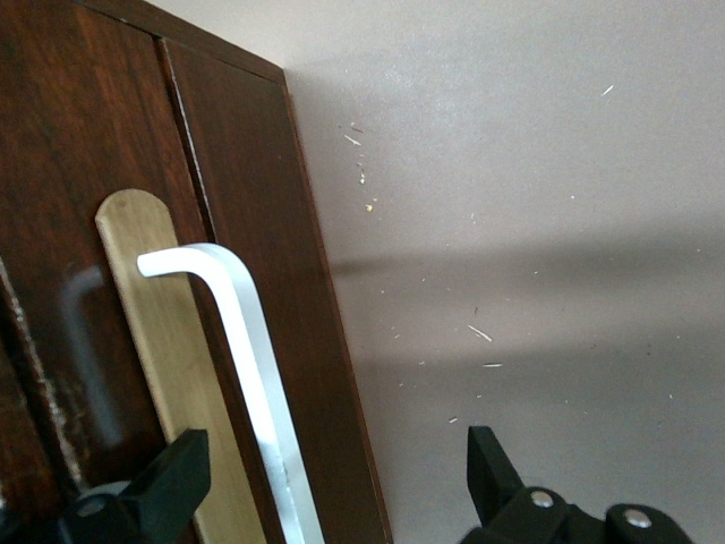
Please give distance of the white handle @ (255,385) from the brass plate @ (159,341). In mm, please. The distance is about 34 mm.
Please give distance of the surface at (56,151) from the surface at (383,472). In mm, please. The distance is about 282 mm.
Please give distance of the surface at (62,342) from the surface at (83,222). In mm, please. The distance is about 34 mm.
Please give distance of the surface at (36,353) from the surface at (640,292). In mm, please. The distance is about 270 mm.
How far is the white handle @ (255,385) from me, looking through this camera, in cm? Somewhere near 13.4 cm.
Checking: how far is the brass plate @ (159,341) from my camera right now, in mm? 138 mm, roughly.
